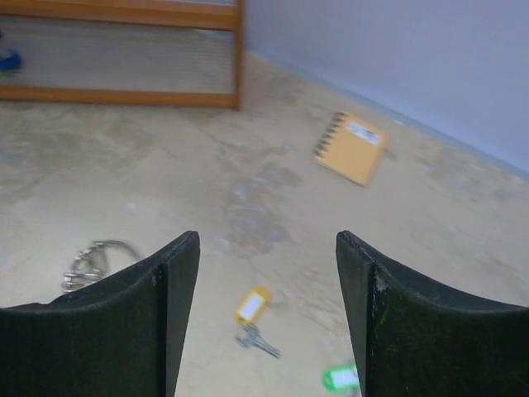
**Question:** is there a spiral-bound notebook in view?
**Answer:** yes, there's one.

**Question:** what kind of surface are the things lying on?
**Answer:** they're on a worn, blotchy grey-beige surface that looks like a bare floor.

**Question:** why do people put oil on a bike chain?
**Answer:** oil cuts down friction and wear and helps keep the chain from rusting.

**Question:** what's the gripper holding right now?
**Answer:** it isn't holding anything, its black fingers are open and empty.

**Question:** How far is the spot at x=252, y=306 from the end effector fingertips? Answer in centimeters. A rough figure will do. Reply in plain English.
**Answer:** Close to 25 cm.

